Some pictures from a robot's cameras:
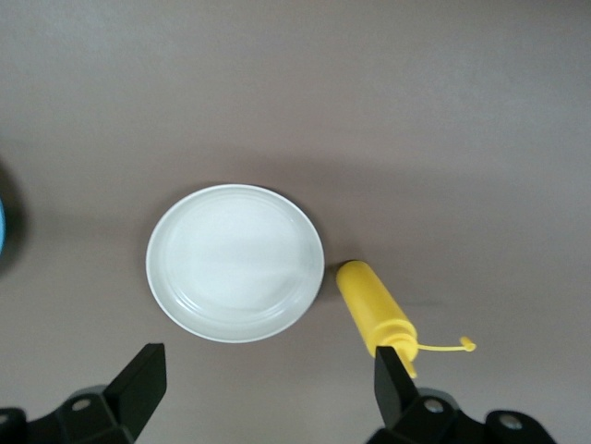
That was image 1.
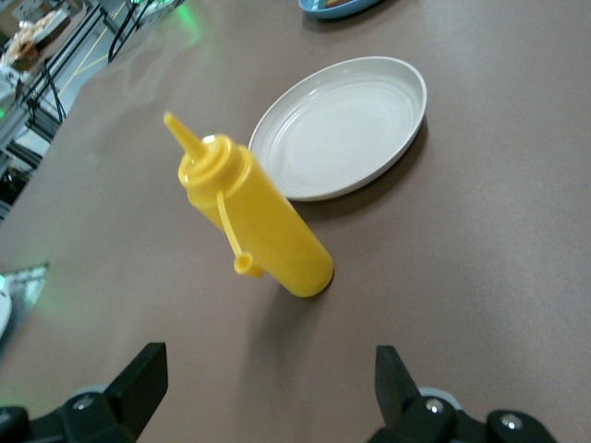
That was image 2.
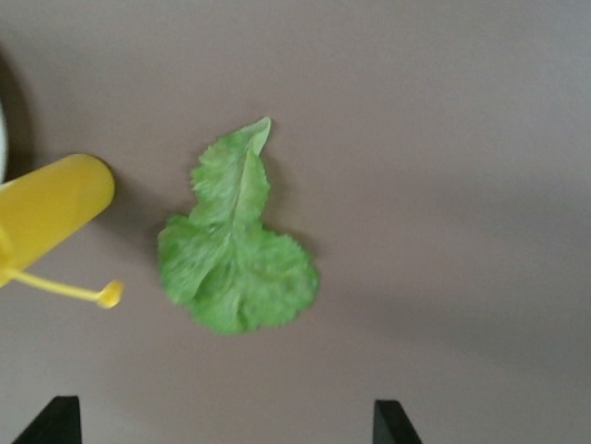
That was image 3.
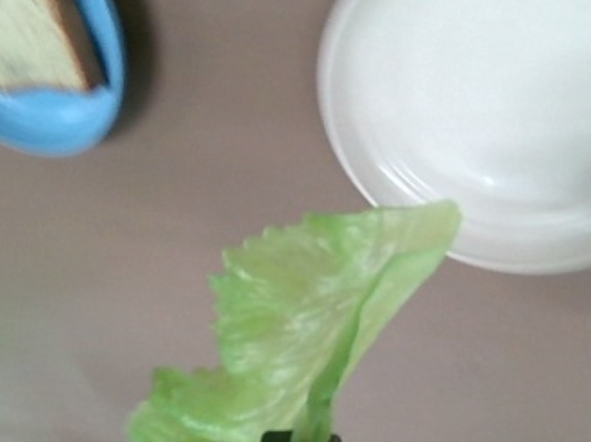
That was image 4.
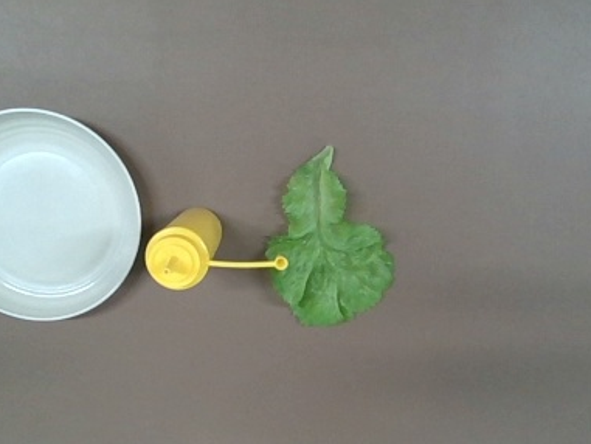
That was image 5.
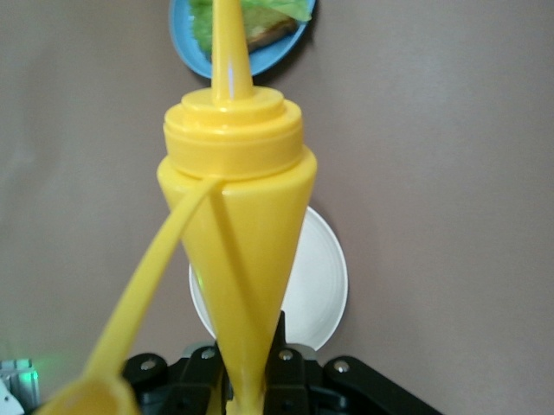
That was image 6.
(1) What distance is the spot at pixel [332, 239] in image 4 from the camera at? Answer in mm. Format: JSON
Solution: {"result_mm": 157}
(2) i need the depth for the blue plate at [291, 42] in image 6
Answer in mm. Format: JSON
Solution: {"result_mm": 383}
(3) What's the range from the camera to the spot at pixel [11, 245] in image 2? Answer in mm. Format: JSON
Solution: {"result_mm": 629}
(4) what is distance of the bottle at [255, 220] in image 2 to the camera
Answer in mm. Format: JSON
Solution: {"result_mm": 219}
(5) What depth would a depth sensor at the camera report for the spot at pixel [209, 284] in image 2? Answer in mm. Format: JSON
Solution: {"result_mm": 359}
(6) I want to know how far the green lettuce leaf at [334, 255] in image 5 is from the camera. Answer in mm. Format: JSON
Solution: {"result_mm": 576}
